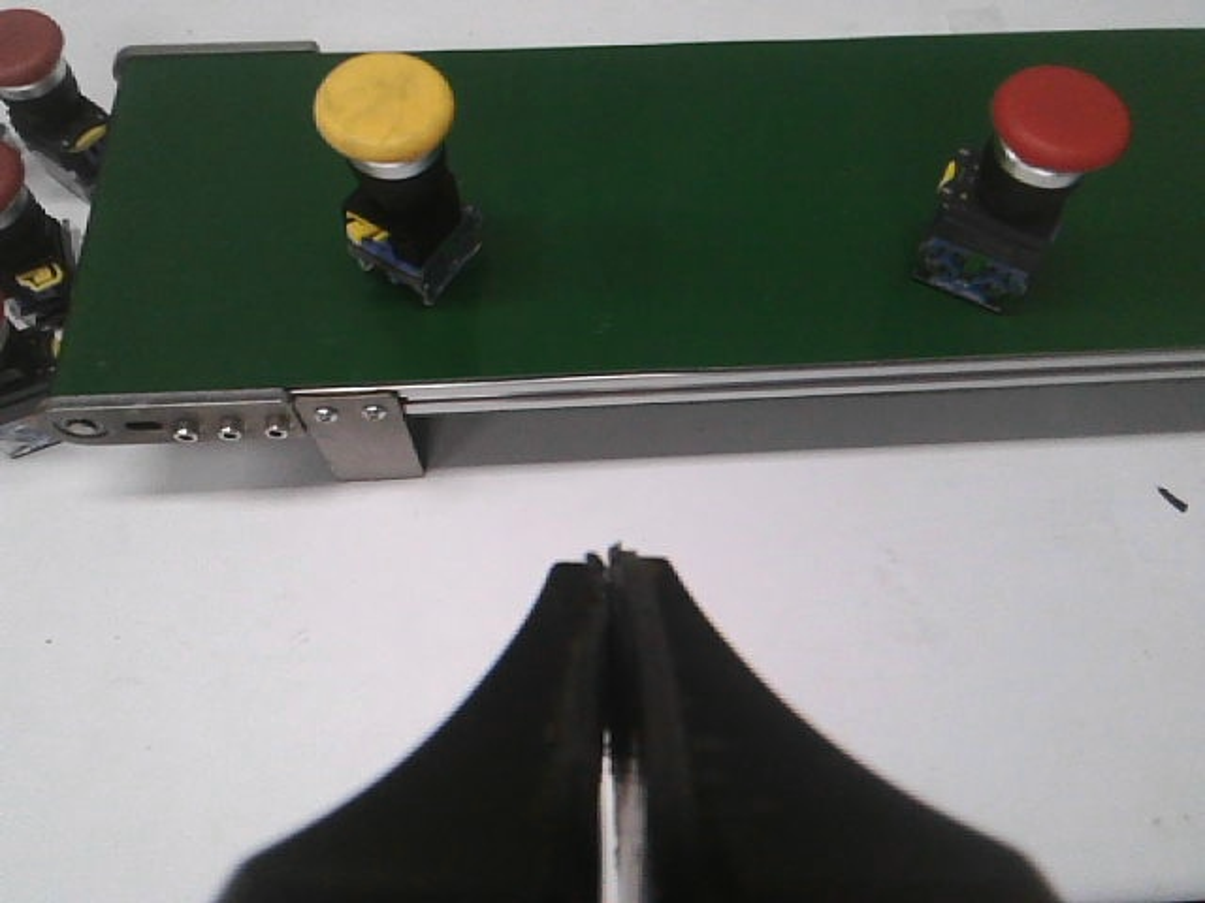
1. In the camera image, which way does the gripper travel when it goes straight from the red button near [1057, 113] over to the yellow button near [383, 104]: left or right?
left
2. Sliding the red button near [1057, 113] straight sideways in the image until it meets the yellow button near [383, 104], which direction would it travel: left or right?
left
